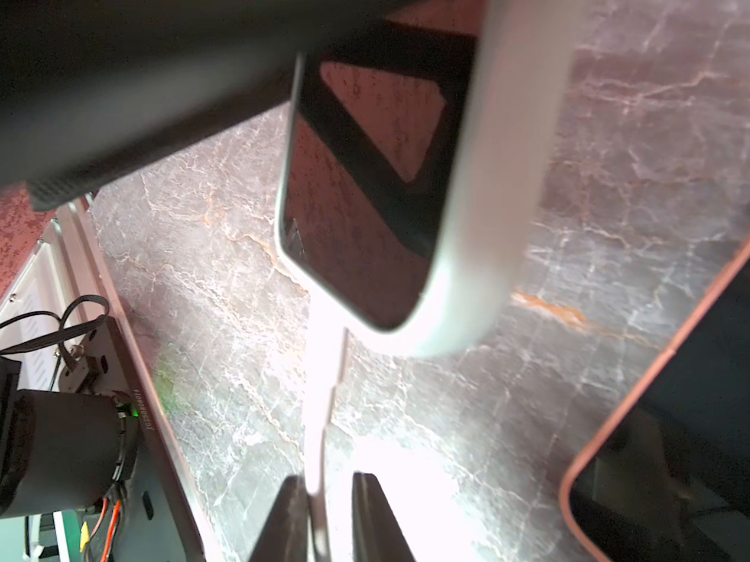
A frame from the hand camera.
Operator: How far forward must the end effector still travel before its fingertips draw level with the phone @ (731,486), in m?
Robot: ~0.011 m
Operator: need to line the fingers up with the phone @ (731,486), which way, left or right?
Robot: right
